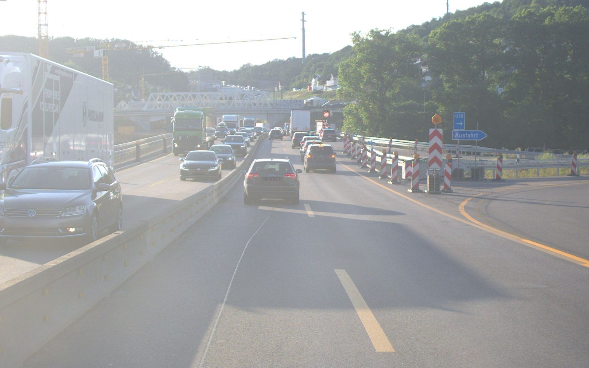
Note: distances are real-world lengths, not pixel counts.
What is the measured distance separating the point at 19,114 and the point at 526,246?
39.1ft

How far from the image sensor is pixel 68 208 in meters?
18.0

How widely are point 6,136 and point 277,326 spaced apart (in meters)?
15.6

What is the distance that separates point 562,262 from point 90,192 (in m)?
8.23

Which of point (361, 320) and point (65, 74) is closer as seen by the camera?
point (361, 320)

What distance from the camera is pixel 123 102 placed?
39168 millimetres

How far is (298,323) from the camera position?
9.98m

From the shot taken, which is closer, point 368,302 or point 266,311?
point 266,311

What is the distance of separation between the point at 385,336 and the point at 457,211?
21145mm

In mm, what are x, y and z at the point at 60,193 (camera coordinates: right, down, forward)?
(-4035, 219, 18295)

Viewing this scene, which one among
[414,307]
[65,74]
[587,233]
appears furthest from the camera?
[65,74]

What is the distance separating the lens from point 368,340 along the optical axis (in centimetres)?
898

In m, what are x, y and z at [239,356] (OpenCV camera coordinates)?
(-0.42, 1.38, 8.30)

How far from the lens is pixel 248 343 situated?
29.4ft

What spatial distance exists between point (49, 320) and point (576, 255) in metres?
11.0

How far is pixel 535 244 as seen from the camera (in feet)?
64.2

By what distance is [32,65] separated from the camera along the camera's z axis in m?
25.9

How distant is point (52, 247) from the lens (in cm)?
1783

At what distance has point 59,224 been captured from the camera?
711 inches

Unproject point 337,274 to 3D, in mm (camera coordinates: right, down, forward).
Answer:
(612, 1265, 14222)

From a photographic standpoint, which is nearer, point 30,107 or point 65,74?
point 30,107

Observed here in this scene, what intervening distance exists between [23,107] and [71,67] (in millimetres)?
4931

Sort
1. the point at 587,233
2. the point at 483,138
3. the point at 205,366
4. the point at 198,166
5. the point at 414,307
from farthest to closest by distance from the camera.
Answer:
the point at 483,138 > the point at 198,166 > the point at 587,233 > the point at 414,307 > the point at 205,366
